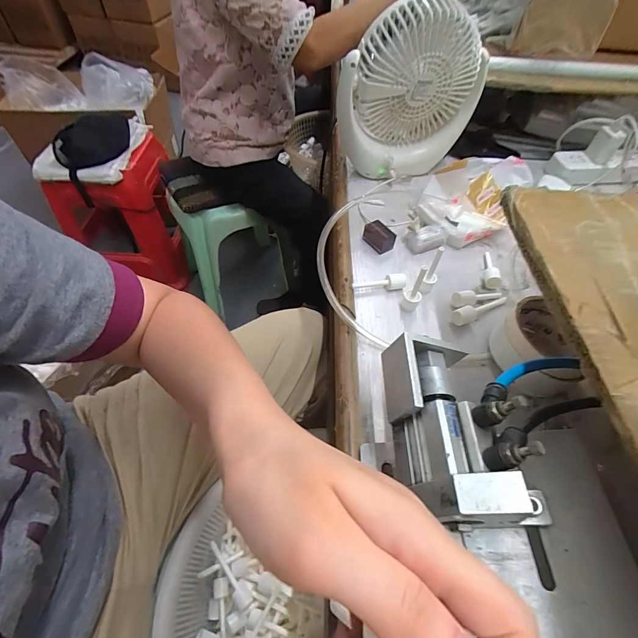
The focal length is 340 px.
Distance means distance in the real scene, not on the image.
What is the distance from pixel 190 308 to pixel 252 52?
0.659m

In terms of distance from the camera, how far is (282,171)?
908mm

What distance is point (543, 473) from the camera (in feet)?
0.794

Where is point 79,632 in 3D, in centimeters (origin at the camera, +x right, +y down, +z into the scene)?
(-19.4, 25.5, 28.0)

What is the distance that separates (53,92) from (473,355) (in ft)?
5.554

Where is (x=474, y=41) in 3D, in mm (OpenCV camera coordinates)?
(190, -340, 422)

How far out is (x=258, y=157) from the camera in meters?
0.851

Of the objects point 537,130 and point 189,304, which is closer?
point 189,304

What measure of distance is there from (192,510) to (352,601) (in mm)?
373

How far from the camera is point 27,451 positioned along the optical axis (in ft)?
0.690

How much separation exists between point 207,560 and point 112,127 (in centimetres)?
115.7

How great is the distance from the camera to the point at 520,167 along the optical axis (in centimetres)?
46.0

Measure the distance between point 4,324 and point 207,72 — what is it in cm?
73.9

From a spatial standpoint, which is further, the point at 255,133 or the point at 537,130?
the point at 255,133

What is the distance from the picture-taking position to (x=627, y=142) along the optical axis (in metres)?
0.521

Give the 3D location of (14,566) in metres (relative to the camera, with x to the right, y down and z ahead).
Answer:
(-0.173, 0.141, 0.196)

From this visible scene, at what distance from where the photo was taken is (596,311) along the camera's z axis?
0.709 ft

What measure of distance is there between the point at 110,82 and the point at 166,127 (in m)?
0.257

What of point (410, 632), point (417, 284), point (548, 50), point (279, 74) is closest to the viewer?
point (410, 632)

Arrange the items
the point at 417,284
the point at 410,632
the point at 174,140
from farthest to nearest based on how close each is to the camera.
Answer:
the point at 174,140
the point at 417,284
the point at 410,632

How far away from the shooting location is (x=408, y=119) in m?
0.497

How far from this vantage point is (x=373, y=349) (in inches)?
14.33

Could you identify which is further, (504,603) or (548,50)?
(548,50)
